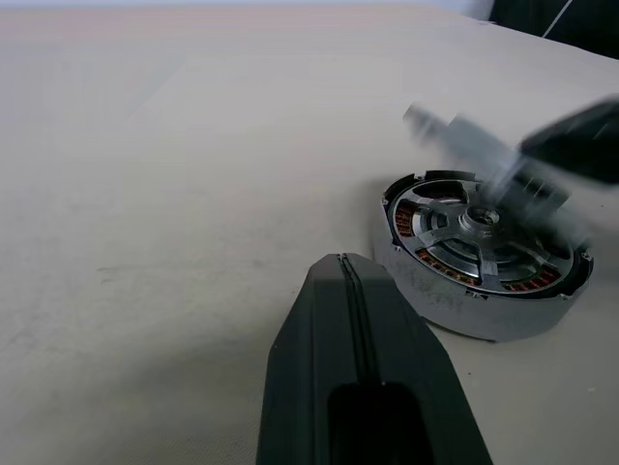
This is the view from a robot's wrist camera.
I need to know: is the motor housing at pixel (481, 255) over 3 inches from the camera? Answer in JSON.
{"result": true}
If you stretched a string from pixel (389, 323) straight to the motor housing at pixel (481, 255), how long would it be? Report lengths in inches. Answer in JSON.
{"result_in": 4.2}
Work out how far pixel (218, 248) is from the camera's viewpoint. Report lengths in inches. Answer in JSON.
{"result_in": 7.3}
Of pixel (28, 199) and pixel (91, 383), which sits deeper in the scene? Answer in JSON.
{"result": "pixel (28, 199)"}
